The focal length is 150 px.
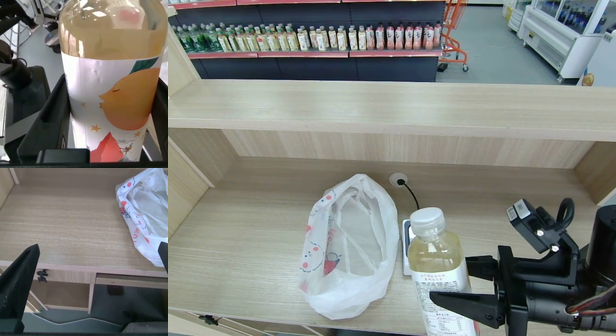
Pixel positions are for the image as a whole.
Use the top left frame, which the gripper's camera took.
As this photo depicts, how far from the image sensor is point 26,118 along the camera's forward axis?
0.45 meters

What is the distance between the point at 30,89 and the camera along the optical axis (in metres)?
0.51

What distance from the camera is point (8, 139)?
42.5 centimetres

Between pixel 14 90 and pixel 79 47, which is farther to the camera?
pixel 14 90

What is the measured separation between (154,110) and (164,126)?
0.02 m

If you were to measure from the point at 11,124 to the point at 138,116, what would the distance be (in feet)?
1.47

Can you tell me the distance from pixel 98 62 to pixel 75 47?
1.4 centimetres

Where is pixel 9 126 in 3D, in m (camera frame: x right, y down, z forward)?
(-0.216, 0.123, 0.454)

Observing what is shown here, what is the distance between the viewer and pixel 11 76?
1.560 feet

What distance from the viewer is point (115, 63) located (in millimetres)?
71

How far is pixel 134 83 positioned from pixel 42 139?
52 mm

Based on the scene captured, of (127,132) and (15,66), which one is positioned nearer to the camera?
(127,132)

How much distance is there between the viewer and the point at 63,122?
0.278 feet

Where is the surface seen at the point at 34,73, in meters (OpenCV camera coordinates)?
(-0.174, -0.039, 0.551)

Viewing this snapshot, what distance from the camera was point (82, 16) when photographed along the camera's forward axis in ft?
0.24

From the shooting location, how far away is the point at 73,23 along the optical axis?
0.241ft

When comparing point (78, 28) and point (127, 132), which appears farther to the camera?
point (127, 132)
